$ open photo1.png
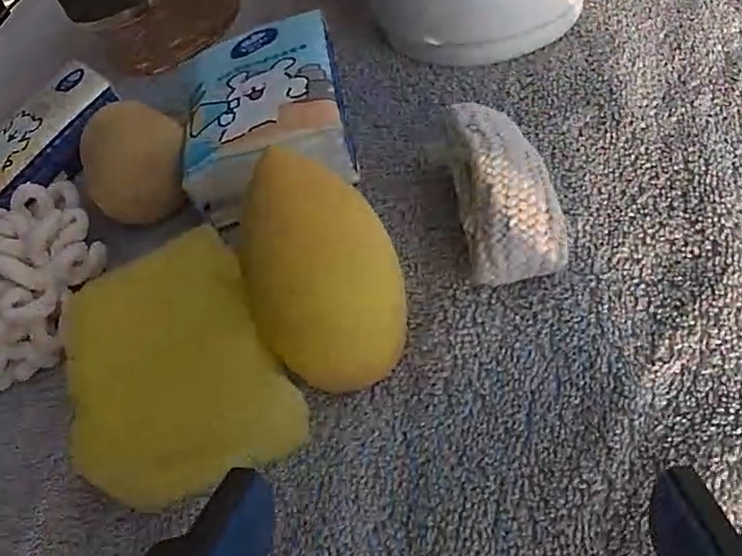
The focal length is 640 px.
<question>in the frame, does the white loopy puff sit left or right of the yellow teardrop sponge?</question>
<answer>left</answer>
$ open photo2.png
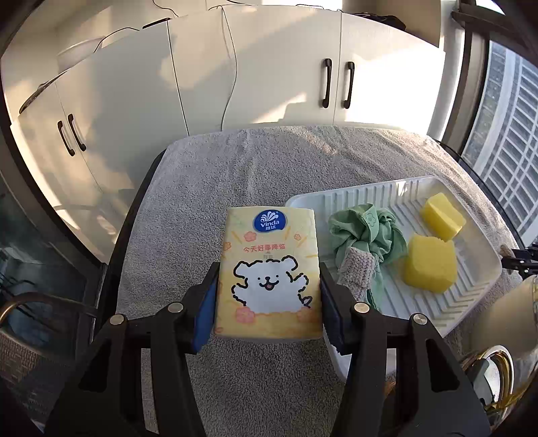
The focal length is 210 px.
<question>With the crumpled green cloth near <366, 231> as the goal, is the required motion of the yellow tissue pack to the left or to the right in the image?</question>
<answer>right</answer>
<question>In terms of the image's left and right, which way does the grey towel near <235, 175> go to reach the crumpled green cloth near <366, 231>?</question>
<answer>right</answer>
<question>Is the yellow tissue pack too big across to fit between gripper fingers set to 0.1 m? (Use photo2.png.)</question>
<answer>no</answer>
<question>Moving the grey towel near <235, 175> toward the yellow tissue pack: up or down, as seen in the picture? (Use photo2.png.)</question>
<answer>down</answer>
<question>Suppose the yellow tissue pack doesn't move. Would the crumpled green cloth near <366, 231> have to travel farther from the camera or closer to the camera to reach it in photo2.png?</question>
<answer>closer</answer>
